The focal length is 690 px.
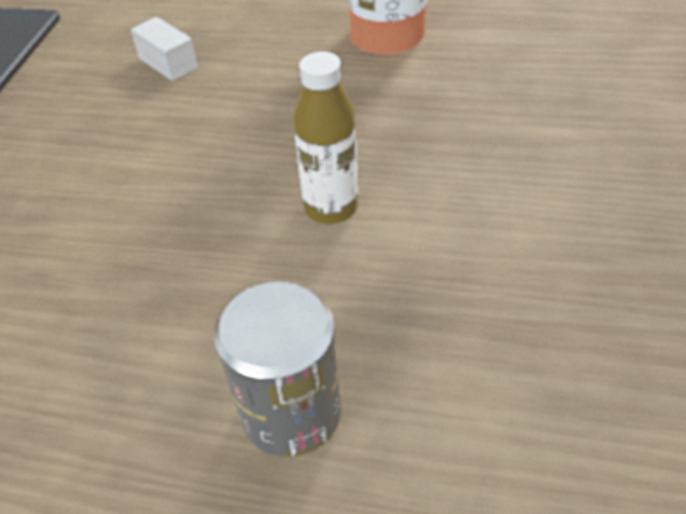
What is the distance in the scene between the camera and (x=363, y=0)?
2.573 feet

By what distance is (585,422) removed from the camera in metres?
0.49

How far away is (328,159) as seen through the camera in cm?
58.0

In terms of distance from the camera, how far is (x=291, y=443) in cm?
45.8

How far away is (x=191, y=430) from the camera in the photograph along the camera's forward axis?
49.4cm

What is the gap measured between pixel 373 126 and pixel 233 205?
0.573 ft

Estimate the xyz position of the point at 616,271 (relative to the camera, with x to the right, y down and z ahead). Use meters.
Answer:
(0.224, 0.013, 0.580)

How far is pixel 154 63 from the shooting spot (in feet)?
2.68

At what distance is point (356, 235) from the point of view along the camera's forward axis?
62.3 centimetres

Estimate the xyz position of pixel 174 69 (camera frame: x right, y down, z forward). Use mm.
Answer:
(-193, -213, 798)

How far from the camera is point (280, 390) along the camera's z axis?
0.41 meters
